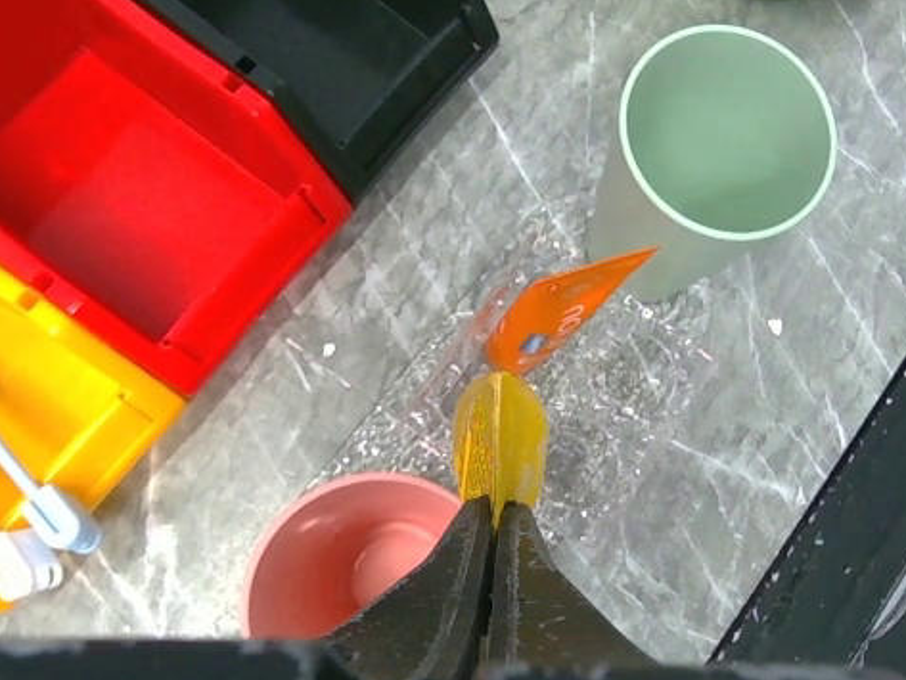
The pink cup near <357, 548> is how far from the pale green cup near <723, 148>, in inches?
~10.1 inches
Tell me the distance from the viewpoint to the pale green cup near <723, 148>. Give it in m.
The pale green cup near <723, 148> sits about 0.350 meters away.
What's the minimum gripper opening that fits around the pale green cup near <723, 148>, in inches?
About 3.3 inches.
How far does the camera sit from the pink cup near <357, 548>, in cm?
About 35.7 centimeters from the camera.
